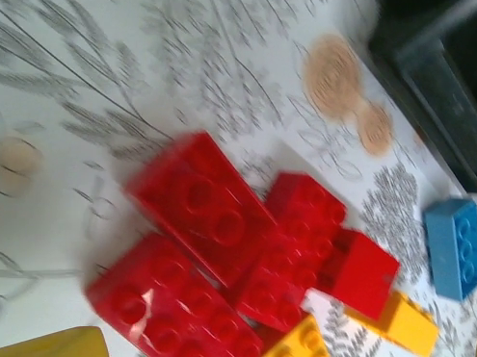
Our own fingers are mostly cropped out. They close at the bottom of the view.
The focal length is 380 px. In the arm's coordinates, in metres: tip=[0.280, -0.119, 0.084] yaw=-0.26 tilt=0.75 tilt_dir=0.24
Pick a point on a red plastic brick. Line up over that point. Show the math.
Red plastic brick: pixel (153, 298)
Going straight down, the gripper lands at: (200, 289)
Offset right in the image ≈ -0.016 m
Offset up in the image ≈ 0.000 m
Image right, in the arm's axes = (cos(yaw), sin(yaw)) = (cos(-0.26), sin(-0.26)) = (0.966, -0.257)
Image up, in the arm's axes = (-sin(yaw), cos(yaw)) = (0.257, 0.966)
Move = offset right * image right + offset up * image up = -0.016 * (0.966, -0.257) + 0.000 * (0.257, 0.966) = (-0.015, 0.004) m
Target = tip + move = (0.280, -0.119) + (-0.015, 0.004) = (0.265, -0.115) m
Length of the move = sqrt((-0.015)^2 + 0.004^2) = 0.016 m
Already lined up (within 0.02 m)? 0.016 < 0.02, so yes
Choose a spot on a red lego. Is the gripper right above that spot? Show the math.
Red lego: pixel (357, 274)
Going straight down, the gripper lands at: (200, 289)
Offset right in the image ≈ 0.070 m
Offset up in the image ≈ -0.007 m (measured in the arm's xy plane; from this camera angle, the point appears above the landing spot)
Image right, in the arm's axes = (cos(yaw), sin(yaw)) = (cos(-0.26), sin(-0.26)) = (0.966, -0.257)
Image up, in the arm's axes = (-sin(yaw), cos(yaw)) = (0.257, 0.966)
Move = offset right * image right + offset up * image up = 0.070 * (0.966, -0.257) + (-0.007) * (0.257, 0.966) = (0.066, -0.025) m
Target = tip + move = (0.280, -0.119) + (0.066, -0.025) = (0.346, -0.144) m
Length of the move = sqrt(0.066^2 + (-0.025)^2) = 0.071 m
Lined up (within 0.02 m)? 0.071 >= 0.02, so no
